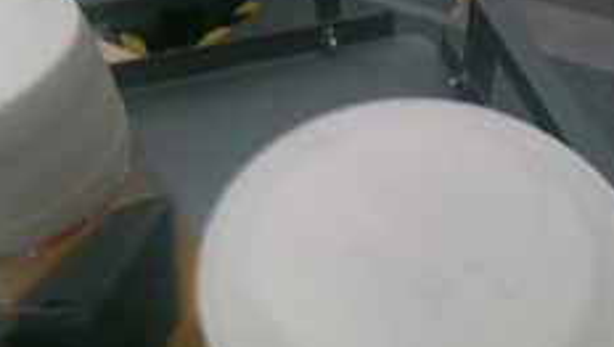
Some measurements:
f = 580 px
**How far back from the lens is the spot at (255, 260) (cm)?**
7.6 cm

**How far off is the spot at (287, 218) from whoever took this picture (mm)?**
80 mm

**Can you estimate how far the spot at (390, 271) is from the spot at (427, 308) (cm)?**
0.7 cm

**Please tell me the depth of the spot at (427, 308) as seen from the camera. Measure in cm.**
6.9 cm

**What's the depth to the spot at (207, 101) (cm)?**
34.8 cm

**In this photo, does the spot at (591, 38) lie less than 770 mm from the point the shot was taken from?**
Nope

